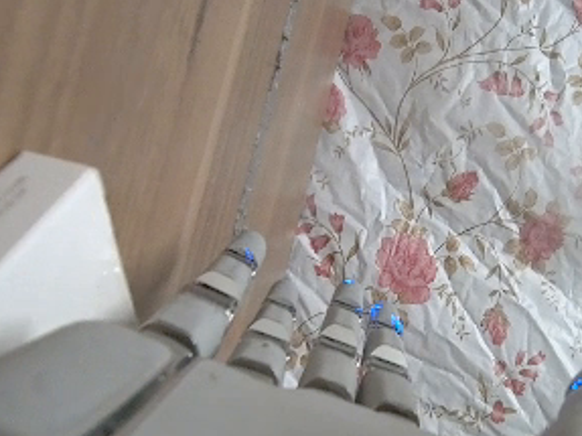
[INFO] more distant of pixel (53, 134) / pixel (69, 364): pixel (53, 134)
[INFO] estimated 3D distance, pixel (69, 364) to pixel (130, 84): 4 inches
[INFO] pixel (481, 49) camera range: 22 inches
